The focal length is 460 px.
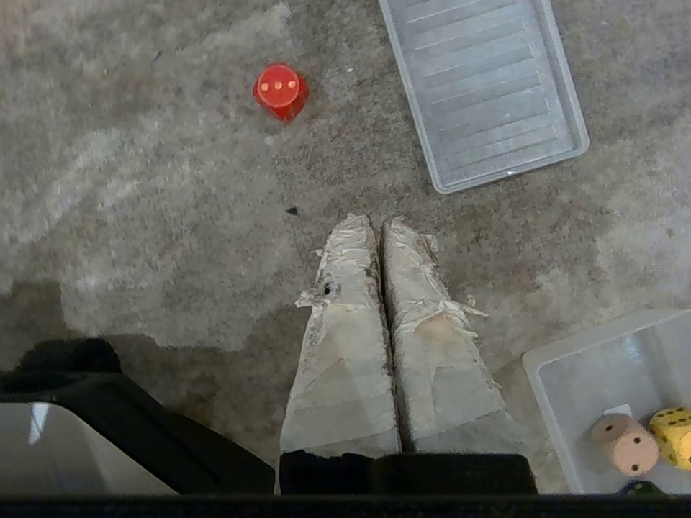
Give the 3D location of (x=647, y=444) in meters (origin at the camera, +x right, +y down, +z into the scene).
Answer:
(0.319, 0.197, 0.491)

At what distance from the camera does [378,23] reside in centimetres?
54.7

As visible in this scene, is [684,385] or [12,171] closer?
[684,385]

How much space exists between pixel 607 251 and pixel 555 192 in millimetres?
91

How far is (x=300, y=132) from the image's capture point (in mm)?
553

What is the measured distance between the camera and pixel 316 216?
1.817 feet

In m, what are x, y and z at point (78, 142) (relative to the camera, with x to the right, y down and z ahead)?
(-0.334, -0.145, 0.564)

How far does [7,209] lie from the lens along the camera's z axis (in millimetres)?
569

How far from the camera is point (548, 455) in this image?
21.66 inches

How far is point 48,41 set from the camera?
0.562 m

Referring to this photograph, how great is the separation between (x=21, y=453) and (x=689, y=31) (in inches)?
30.26

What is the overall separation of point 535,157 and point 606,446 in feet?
1.085

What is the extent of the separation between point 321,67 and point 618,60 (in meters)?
0.345

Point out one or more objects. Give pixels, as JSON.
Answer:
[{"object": "clear box", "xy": [601, 353]}]

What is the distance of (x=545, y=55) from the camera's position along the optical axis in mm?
537

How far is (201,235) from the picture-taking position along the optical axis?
560 mm
